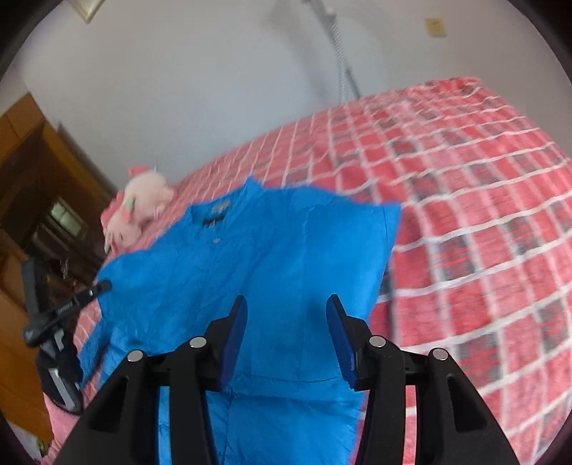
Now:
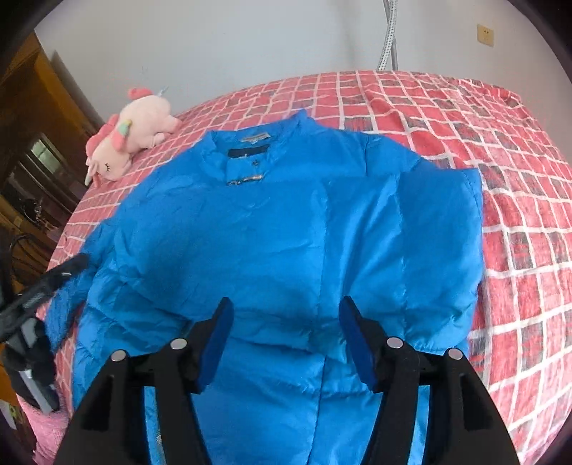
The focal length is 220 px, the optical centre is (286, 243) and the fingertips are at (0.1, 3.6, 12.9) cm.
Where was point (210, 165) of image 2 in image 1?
[190, 234]
